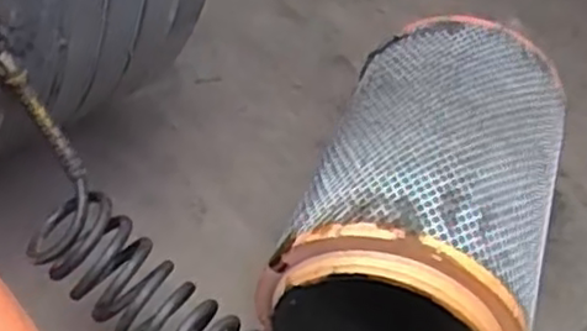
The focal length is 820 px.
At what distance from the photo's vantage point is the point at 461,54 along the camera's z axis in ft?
3.172

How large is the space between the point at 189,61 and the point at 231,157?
0.928ft

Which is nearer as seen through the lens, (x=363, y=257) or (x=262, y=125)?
(x=363, y=257)

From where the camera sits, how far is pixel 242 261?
106.3 cm

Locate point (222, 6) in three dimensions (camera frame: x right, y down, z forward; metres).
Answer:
(-0.134, -0.300, 1.573)

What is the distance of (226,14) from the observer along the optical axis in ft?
5.100

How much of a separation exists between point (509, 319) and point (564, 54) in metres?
0.825

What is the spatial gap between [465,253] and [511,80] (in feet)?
0.975

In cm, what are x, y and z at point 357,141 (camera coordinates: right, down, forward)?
(6.9, -2.6, 88.6)

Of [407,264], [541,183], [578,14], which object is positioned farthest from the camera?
[578,14]

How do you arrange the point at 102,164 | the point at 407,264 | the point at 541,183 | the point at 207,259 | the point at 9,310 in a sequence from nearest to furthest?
the point at 9,310 < the point at 407,264 < the point at 541,183 < the point at 207,259 < the point at 102,164

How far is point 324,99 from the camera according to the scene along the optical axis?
1274mm

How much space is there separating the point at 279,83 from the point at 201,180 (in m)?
0.288

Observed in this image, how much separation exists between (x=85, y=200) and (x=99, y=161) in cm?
41.8

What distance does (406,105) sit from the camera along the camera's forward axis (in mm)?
908

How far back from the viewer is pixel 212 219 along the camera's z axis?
43.75 inches

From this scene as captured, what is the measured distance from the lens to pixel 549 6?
58.87 inches

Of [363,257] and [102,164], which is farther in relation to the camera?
[102,164]

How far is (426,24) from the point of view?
3.417ft

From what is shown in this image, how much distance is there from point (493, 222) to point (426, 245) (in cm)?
9.4

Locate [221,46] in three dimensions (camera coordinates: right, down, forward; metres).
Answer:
(-0.127, -0.210, 1.468)

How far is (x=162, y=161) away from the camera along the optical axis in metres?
1.183

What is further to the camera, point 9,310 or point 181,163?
point 181,163
